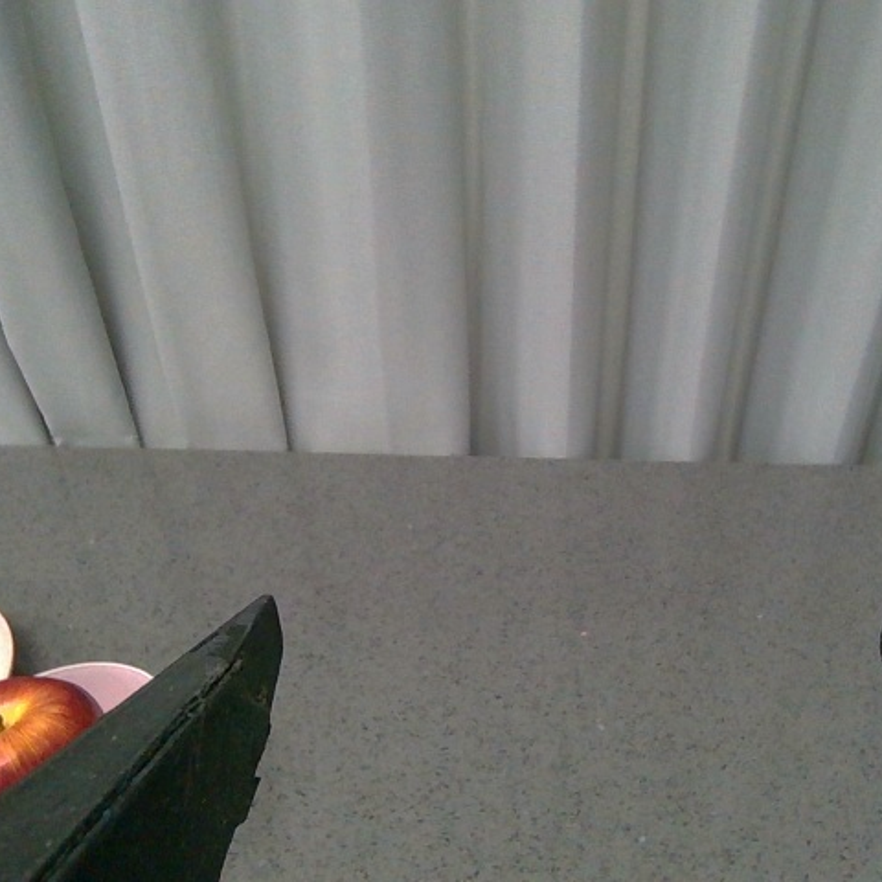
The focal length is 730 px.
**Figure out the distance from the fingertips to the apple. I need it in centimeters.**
Estimated at 34.6 centimeters.

